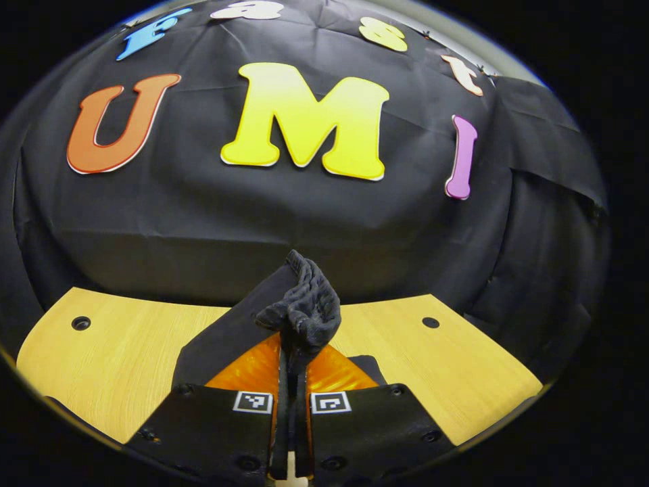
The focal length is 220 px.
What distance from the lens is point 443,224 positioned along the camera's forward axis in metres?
0.60

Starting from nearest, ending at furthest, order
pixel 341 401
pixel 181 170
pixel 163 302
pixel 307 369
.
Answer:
pixel 341 401, pixel 307 369, pixel 181 170, pixel 163 302

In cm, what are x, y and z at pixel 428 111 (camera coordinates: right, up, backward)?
(32.6, 43.8, -47.5)

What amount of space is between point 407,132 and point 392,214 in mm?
258

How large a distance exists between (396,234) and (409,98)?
44.7cm

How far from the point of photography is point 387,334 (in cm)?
44.9

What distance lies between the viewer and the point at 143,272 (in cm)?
36.5

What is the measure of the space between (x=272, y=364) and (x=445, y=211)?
65.6 centimetres

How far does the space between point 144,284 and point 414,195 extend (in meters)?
0.72

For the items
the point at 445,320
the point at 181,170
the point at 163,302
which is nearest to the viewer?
the point at 181,170

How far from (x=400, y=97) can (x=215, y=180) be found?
53.5 centimetres

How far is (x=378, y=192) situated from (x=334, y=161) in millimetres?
132

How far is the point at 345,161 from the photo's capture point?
44.3 cm

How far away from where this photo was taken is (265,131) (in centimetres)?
37.3

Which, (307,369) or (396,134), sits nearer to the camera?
(307,369)

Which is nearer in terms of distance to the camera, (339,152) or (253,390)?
(253,390)

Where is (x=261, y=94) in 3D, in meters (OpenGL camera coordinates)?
(-0.118, 0.360, -0.340)

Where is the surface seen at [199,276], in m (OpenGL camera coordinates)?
(-0.276, -0.083, -0.419)

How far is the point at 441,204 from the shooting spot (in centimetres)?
56.8

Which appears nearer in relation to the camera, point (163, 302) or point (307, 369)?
point (307, 369)

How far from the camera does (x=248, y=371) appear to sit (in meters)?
0.09

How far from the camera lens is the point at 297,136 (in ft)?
1.30

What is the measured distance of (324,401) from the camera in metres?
0.06
